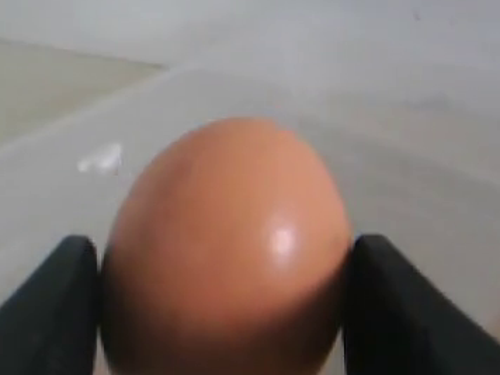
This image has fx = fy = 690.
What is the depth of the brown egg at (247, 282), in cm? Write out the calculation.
Physical size: about 3.9 cm
Edges: (104, 262), (341, 296)
Apparent size = sqrt((341 - 104)^2 + (296 - 262)^2) = 239 px
Depth = focal length * physical size / apparent size = 690 * 3.9 / 239 = 11.3 cm
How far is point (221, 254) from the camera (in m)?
0.104
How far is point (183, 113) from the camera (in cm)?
45.1
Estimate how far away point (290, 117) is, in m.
0.482
